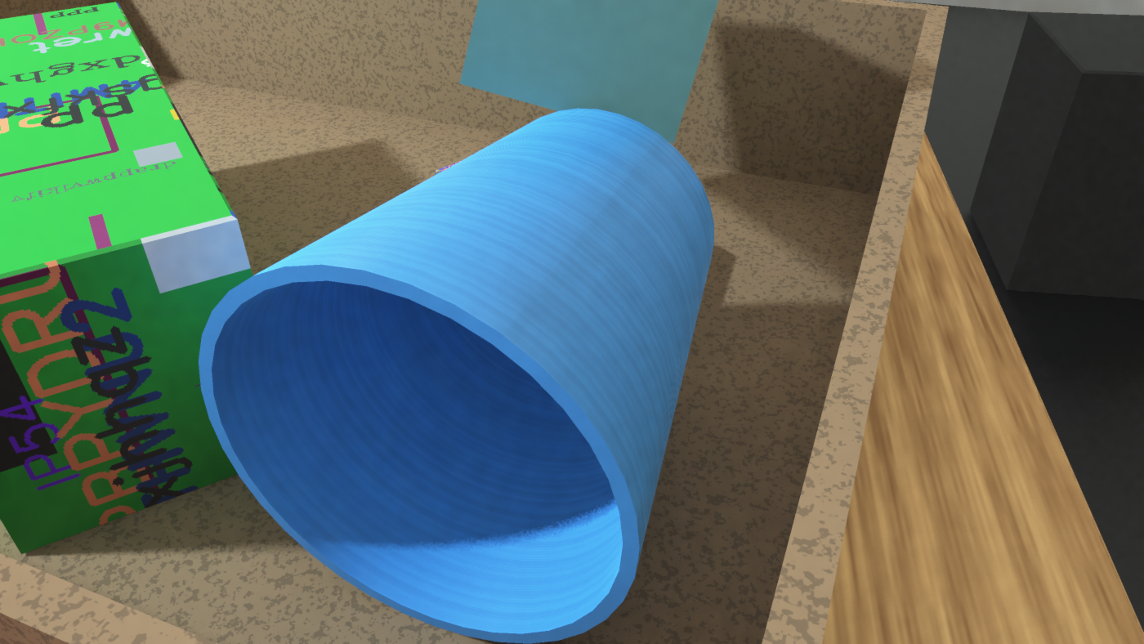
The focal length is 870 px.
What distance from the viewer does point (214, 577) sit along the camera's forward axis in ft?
0.655

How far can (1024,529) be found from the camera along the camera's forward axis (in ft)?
0.696

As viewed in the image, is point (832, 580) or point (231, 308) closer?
point (832, 580)

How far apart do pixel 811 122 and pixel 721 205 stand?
0.047 metres

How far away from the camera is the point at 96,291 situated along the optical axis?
18.2 centimetres

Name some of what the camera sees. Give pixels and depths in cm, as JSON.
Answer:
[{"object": "cup", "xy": [445, 413], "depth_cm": 22.0}]

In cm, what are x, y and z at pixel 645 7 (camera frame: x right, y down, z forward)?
(1.8, -7.8, 21.5)

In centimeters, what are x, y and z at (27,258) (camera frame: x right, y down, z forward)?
(-11.0, -1.3, 17.5)

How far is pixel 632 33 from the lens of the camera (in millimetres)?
217

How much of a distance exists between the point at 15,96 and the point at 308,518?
154 mm

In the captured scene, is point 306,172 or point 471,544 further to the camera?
point 306,172

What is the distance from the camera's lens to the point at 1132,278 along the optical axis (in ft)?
5.526

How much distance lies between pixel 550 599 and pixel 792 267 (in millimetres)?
165

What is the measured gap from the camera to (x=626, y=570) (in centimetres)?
15.2

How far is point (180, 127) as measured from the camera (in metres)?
0.226

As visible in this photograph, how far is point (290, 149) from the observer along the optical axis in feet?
1.249

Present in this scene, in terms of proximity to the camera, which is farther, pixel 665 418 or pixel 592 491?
pixel 592 491

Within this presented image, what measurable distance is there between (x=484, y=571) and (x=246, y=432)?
60mm
